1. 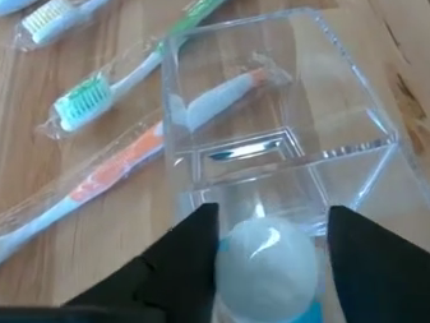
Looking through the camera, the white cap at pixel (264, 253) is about 85 millimeters away.
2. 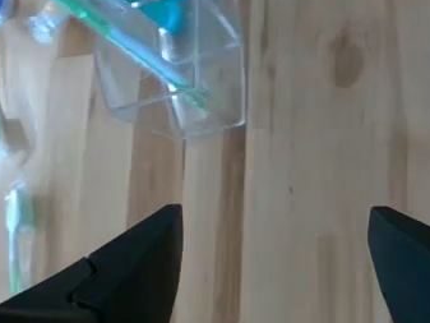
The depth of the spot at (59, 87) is 345 millimeters.
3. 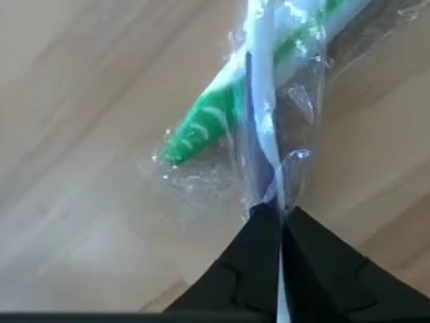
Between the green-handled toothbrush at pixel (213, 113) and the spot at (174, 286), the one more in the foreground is the green-handled toothbrush at pixel (213, 113).
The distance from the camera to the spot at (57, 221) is 132 millimeters.
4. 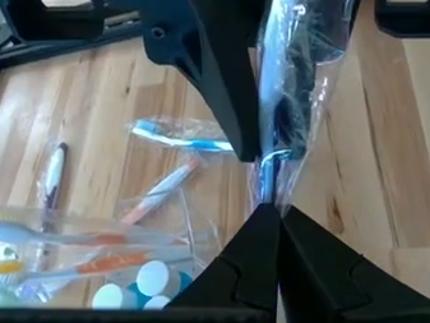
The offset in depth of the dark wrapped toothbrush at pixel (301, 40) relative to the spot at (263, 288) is 35 millimeters.
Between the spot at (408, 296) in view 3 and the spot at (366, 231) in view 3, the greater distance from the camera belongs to the spot at (366, 231) in view 3.
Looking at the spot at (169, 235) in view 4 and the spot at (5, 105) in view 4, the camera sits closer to the spot at (169, 235) in view 4.
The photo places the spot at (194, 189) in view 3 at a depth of 119 millimeters.
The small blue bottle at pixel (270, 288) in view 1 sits 83 millimeters from the camera.
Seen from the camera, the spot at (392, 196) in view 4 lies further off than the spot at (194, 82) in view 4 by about 188 millimeters.
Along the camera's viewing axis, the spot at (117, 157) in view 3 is 120 millimeters out.
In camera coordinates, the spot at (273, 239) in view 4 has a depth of 83 millimeters.
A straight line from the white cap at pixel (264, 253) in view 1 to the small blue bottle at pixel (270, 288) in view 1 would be 7 millimeters long.
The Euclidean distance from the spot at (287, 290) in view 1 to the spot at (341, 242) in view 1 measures 18 millimeters.
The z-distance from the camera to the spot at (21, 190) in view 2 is 332 millimeters.
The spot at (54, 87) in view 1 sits 232 millimeters from the camera.
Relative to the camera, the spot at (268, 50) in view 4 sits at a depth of 100 millimeters.
